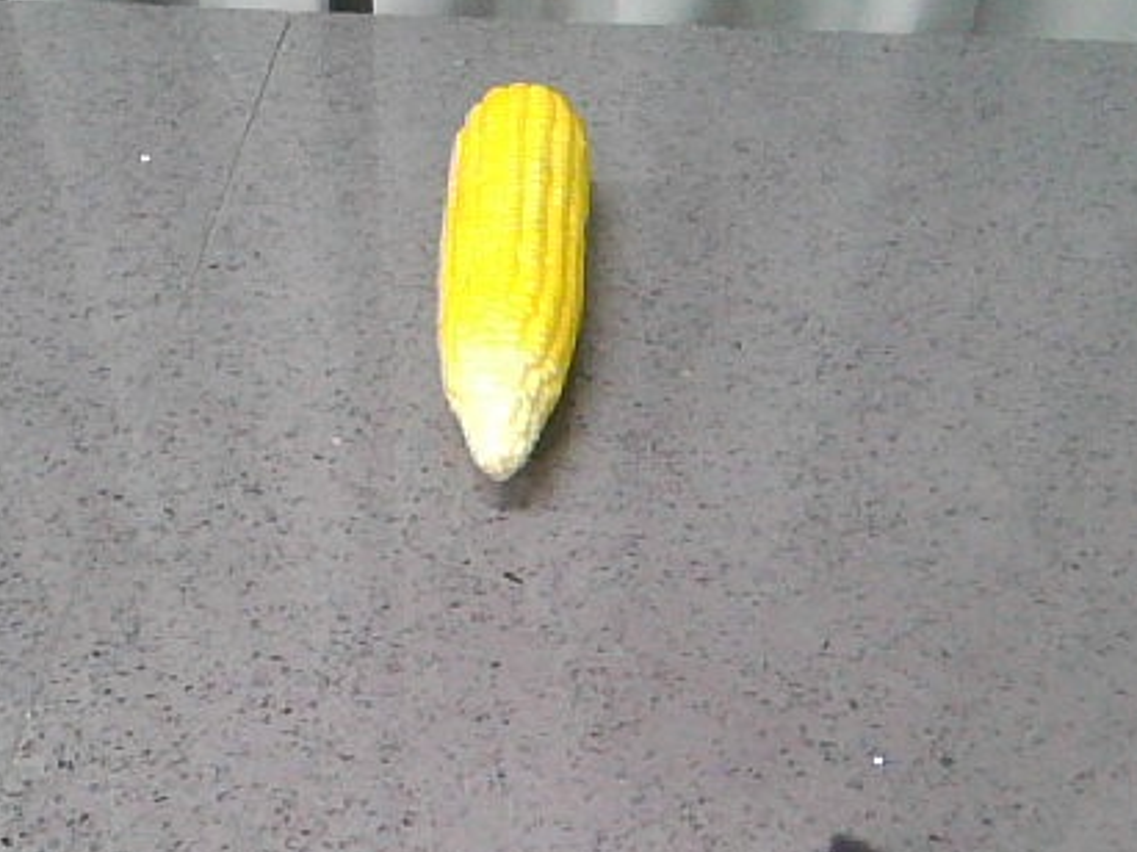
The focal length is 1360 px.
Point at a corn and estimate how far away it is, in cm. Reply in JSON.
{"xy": [515, 186], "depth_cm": 45.0}
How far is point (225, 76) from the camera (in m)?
0.595
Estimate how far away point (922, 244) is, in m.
0.509
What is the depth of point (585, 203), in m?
0.465
